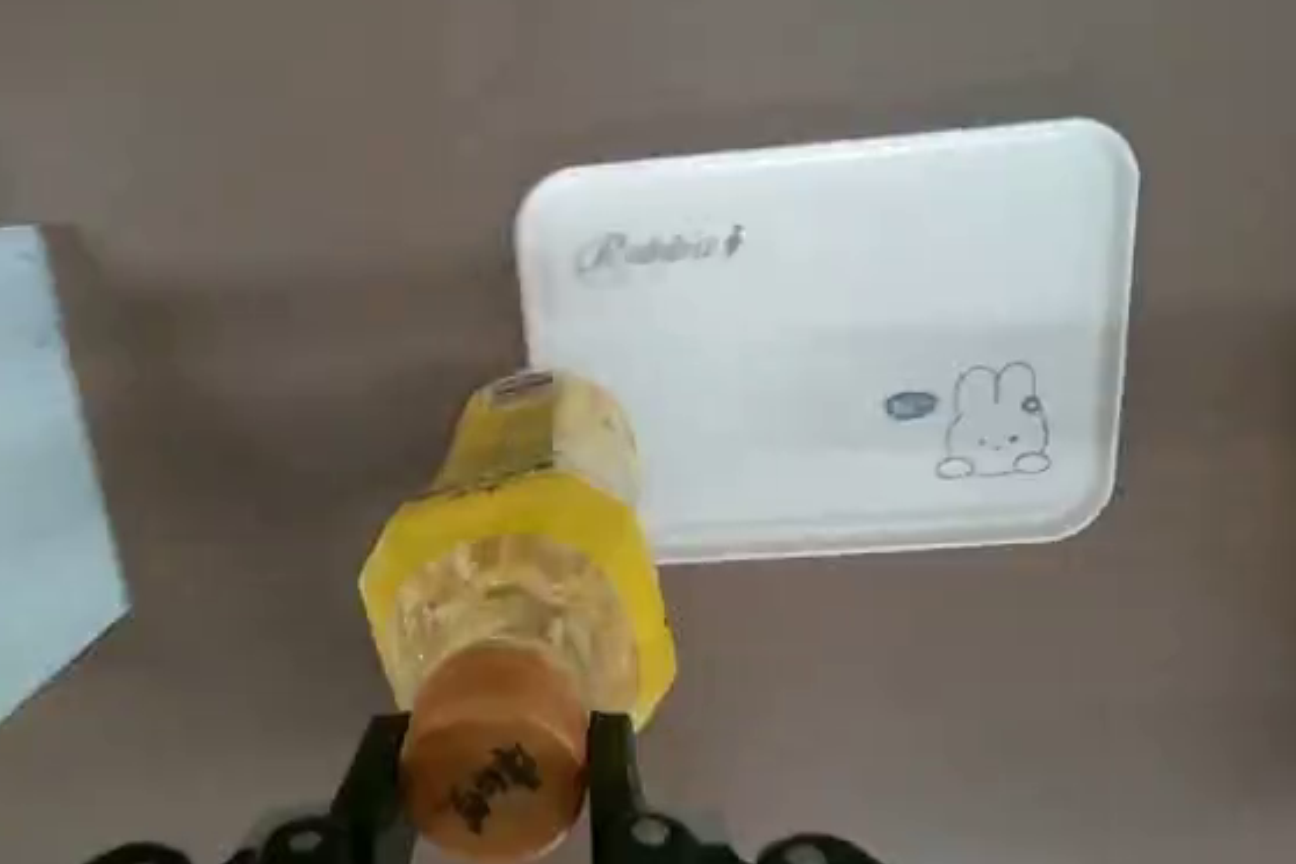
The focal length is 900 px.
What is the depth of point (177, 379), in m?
0.51
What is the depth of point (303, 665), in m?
0.56
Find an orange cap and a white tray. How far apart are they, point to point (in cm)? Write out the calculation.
Orange cap: pixel (493, 746), depth ≈ 13.2 cm
White tray: pixel (860, 340), depth ≈ 47.5 cm
Gap in the image plane ≈ 19.6 cm
Depth gap = 47.5 - 13.2 = 34.3 cm
Straight-line distance = sqrt(gap in the image plane^2 + depth gap^2) = sqrt(19.6^2 + 34.3^2) = 39.5 cm
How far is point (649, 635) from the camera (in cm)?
17.7
